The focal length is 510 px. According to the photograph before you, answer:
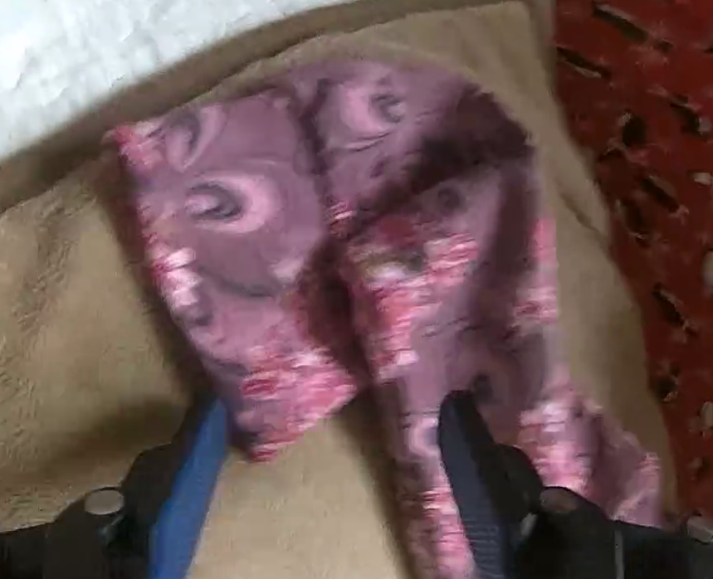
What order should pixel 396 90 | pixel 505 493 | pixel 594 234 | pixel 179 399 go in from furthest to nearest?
pixel 594 234 → pixel 396 90 → pixel 179 399 → pixel 505 493

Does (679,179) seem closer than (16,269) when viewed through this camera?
No

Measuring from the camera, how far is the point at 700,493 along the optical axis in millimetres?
429

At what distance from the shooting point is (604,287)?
25.8 centimetres

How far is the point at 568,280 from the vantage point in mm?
232

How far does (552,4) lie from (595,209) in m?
0.128

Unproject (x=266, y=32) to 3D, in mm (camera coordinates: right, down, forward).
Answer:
(-27, -80, 143)

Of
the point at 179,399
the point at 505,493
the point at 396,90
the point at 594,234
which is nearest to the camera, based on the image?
the point at 505,493

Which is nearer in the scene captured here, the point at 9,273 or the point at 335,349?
the point at 9,273

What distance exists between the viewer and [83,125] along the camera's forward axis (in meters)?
0.107

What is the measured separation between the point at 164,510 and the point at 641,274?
0.381 metres

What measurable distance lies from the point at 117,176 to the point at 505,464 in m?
0.102

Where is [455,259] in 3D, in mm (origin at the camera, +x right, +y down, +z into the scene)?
(27, -8, 139)

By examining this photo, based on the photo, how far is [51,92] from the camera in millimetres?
102

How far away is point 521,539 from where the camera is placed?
0.237 feet

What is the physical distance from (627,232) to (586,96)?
107mm

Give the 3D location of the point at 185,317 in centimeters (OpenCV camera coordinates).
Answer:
(-3.8, 0.6, 10.8)

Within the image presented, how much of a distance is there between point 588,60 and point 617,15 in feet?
0.126

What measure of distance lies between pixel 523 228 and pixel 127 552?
0.130 metres

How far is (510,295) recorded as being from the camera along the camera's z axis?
0.148 meters

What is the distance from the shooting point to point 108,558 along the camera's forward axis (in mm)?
61

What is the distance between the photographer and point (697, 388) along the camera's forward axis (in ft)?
1.229

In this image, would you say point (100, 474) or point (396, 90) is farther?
point (396, 90)
